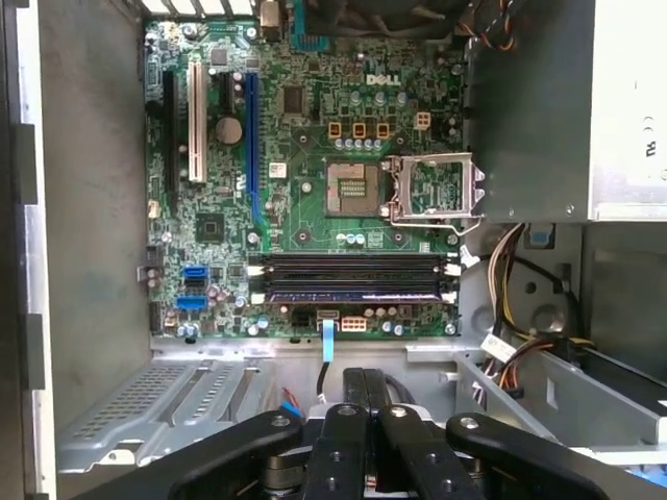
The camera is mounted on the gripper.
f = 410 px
Q1. Compute the depth of the motherboard at (x=312, y=134) in camera coordinates.
A1. 319 mm

Q2. Tell me which of the point at (x=72, y=289) and the ram at (x=354, y=277) is more distant from the lens.
A2. the ram at (x=354, y=277)

Q3. what depth is the point at (x=514, y=454) at
A3. 94 mm

Q4. Estimate how far from the lens the point at (x=604, y=408) is.
A4. 227 mm

Q5. How far is the point at (x=425, y=59) from me, looking through this camera?
A5. 319 mm

Q6. Does the point at (x=414, y=275) sit beyond the 500 mm mark from the camera? (yes/no)
A6. no

Q7. Find which of the point at (x=76, y=292) and the point at (x=188, y=273) lies farther from the camera.
A7. the point at (x=188, y=273)

